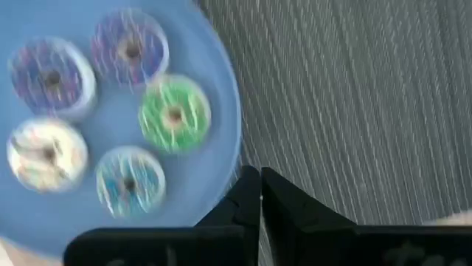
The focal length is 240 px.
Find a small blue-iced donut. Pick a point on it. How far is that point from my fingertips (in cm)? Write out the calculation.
Where the fingertips would meet: at (259, 176), depth ~ 10.9 cm
Small blue-iced donut: at (130, 174), depth ~ 17.7 cm
Ahead = object depth - fingertip depth = 17.7 - 10.9 = 6.8 cm
Right of the fingertips ~ -8.9 cm
Down from the fingertips ~ 1.0 cm
Distance = sqrt(ahead**2 + right**2 + down**2) = sqrt(6.8**2 + (-8.9)**2 + 1.0**2) = 11.2 cm
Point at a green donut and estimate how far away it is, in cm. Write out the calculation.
Location: (174, 111)
Edges: (174, 75), (174, 151)
Span in pixels = 151 - 75 = 76 px
Actual span ~ 5.3 cm
Distance = focal length * actual span / span in pixels = 240 * 5.3 / 76 = 16.7 cm
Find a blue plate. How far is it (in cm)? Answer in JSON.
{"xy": [45, 219], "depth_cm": 17.7}
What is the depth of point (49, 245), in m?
0.172
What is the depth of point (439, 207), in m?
0.202
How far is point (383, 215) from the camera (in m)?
0.201
